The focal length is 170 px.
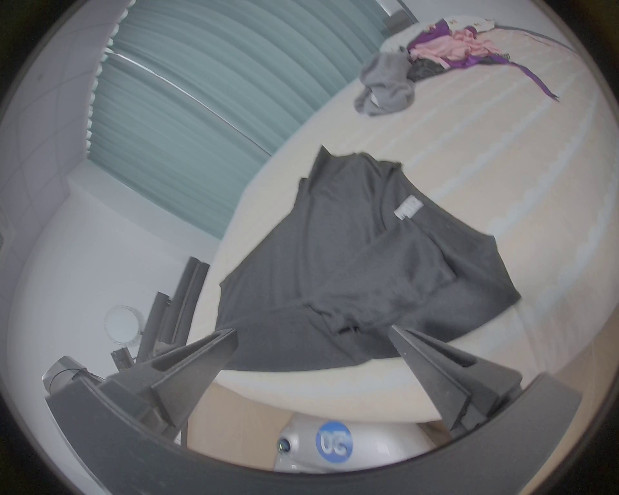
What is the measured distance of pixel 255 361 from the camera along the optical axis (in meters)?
0.247

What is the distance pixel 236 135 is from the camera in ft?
4.528

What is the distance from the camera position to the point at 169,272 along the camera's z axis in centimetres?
181.8

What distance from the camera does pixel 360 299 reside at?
0.171 meters

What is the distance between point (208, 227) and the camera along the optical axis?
7.855ft

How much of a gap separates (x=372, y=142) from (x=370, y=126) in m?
0.088

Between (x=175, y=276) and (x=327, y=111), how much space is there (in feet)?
8.159

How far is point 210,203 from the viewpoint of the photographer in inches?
80.47

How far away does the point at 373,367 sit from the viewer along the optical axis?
0.133 m

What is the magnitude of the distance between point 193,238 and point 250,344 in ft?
8.611

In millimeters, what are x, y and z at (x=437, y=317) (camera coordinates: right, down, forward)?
(104, 58, 110)

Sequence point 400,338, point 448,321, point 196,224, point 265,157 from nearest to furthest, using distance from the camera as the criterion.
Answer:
point 400,338
point 448,321
point 265,157
point 196,224

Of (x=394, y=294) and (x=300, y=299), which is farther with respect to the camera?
(x=300, y=299)

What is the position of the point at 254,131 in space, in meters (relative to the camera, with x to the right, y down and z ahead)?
(-0.524, -1.109, 1.362)

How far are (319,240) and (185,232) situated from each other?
2.692 m

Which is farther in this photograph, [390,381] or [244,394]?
[244,394]

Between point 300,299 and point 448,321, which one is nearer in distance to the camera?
point 448,321

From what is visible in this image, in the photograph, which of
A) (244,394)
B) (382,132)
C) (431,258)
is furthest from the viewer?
(382,132)

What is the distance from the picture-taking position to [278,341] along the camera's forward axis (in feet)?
0.760

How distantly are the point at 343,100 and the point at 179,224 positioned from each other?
2591 mm

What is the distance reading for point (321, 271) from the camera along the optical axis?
241mm

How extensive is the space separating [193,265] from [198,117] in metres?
1.833

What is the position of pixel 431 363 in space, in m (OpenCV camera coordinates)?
(0.049, 0.047, 0.050)
